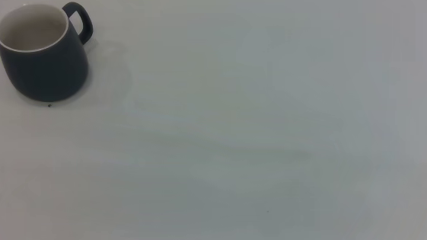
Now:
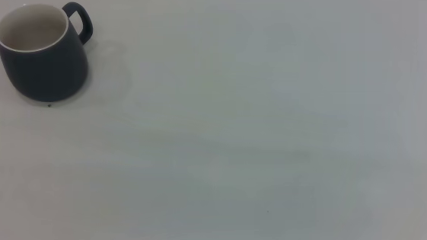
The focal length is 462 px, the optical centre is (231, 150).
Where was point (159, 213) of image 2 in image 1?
[159, 213]
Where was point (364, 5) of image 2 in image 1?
[364, 5]
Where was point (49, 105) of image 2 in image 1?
[50, 105]
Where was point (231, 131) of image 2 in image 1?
[231, 131]
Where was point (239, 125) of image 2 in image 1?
[239, 125]
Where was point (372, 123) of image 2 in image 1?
[372, 123]
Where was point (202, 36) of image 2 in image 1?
[202, 36]
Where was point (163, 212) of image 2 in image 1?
[163, 213]
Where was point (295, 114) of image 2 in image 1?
[295, 114]
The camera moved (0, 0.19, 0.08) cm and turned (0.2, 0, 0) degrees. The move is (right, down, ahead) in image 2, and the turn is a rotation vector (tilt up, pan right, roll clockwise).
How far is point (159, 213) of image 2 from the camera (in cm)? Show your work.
Match in image 1: (159, 213)
Lens distortion: small
Without the rotation = (159, 213) rotated by (-0.2, 0, 0) degrees = (159, 215)
Disparity in y = 215 - 213 = 2 px, too small to triangulate
Depth by eye ≈ 51.4 cm
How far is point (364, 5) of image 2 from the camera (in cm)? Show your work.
Match in image 1: (364, 5)
Lens distortion: small
Without the rotation = (364, 5) rotated by (-0.2, 0, 0) degrees = (364, 7)
Disparity in y = 7 - 5 = 2 px, too small to triangulate
Depth by eye ≈ 69.7 cm
